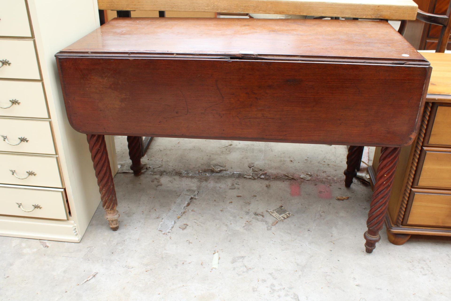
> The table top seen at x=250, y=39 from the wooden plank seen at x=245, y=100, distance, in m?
Roughly 0.24 m.
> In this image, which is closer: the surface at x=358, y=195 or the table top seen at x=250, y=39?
The table top seen at x=250, y=39.
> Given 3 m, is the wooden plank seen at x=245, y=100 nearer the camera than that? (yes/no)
Yes.
